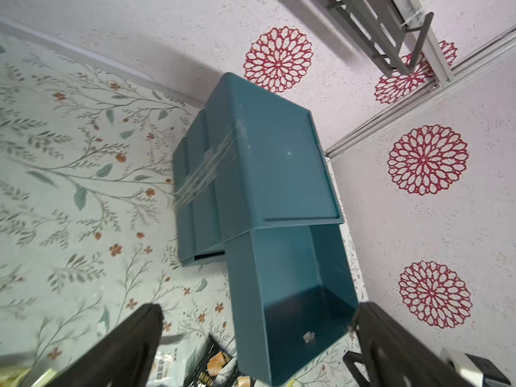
Q: Exercise: find the lateral displacement from the fingertips to the packet located at (216, 358). Answer in millimetres.
A: 79 millimetres to the left
Q: In the tool frame, what's the up-or-down component of the offset to the packet located at (216, 358) from the tool axis, in millimetres?
A: 302 millimetres down
Q: How far is the packet located at (216, 358) beyond where the jaws currently end, along the gripper axis, in millimetres?
A: 140 millimetres
